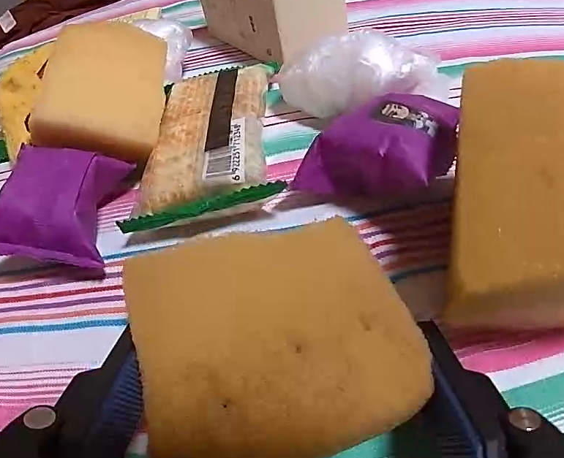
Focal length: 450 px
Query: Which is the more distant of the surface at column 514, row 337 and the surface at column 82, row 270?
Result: The surface at column 82, row 270
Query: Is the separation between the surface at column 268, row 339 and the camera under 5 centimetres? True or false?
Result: False
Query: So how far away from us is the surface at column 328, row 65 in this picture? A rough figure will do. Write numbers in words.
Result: Nineteen centimetres
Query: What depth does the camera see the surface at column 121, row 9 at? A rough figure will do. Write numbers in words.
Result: Thirty-eight centimetres
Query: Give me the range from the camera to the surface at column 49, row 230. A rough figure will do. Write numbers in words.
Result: Fifteen centimetres
